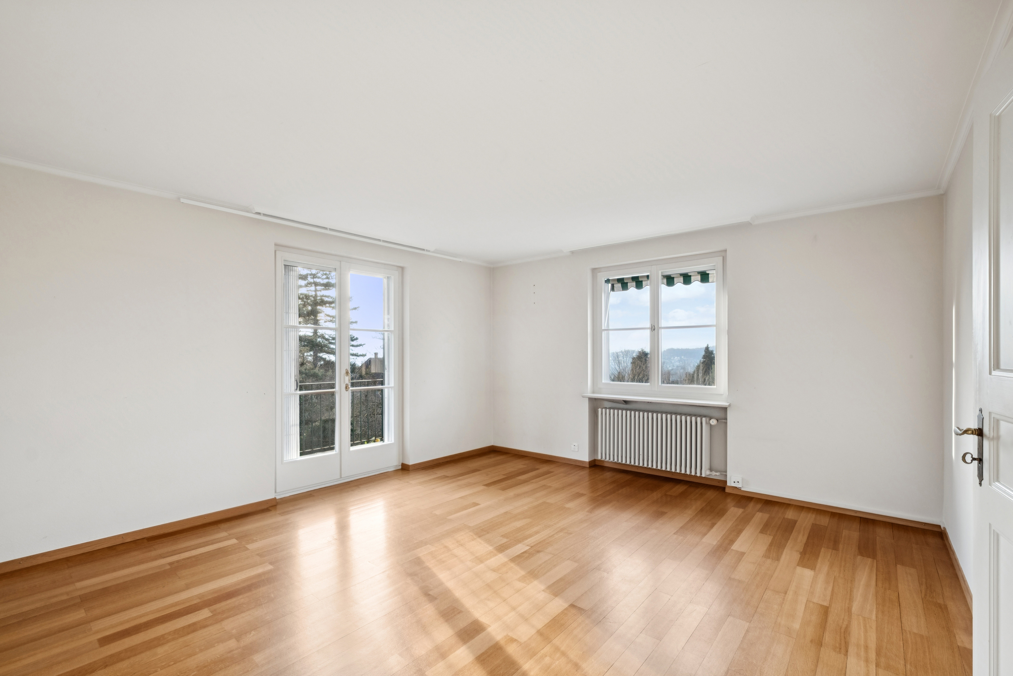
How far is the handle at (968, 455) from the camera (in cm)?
118.7
